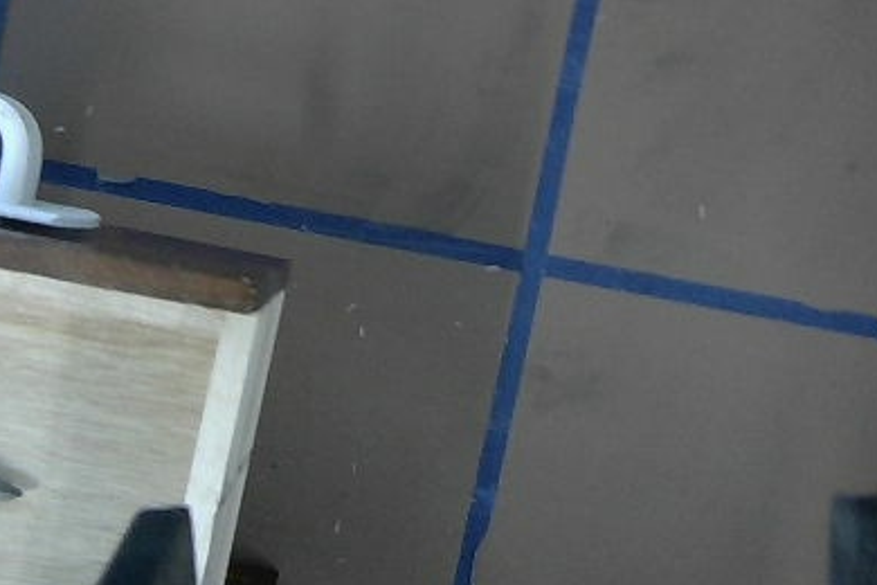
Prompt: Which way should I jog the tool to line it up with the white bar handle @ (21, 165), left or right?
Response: Left.

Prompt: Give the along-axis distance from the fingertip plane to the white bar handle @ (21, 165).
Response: 137 mm.

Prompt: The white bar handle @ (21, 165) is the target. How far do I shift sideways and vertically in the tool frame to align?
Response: 127 mm to the left, 38 mm up.

